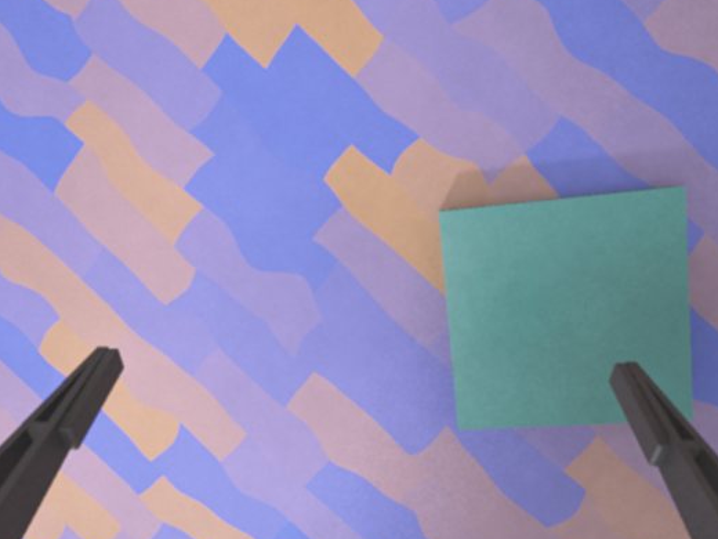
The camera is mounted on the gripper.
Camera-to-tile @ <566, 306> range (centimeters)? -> 20.1
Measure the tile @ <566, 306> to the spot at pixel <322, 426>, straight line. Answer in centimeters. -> 11.5
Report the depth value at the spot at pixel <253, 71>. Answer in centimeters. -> 21.6
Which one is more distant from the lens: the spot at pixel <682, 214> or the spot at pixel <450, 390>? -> spot at pixel <450, 390>
